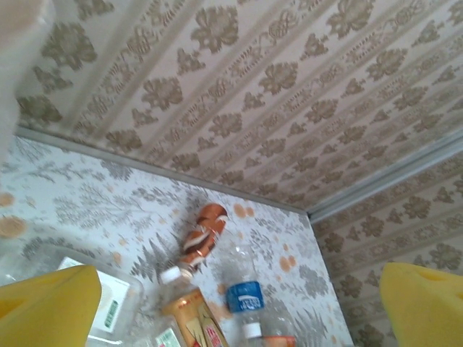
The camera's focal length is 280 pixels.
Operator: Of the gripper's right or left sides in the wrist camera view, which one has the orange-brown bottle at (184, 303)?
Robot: Left
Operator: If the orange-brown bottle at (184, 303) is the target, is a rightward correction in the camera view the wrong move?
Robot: Yes
